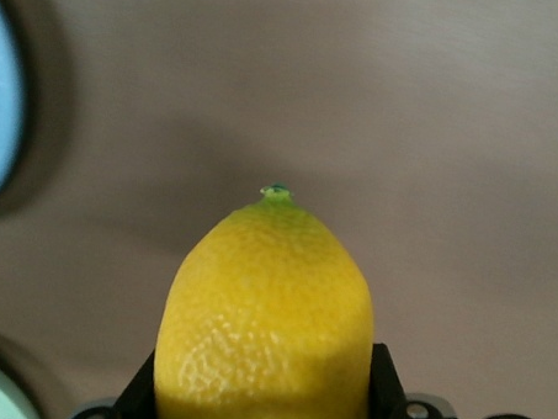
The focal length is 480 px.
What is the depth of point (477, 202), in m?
0.270
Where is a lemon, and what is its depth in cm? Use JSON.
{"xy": [265, 339], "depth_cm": 10.9}
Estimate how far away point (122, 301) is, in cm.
31.3
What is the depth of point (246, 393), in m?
0.107
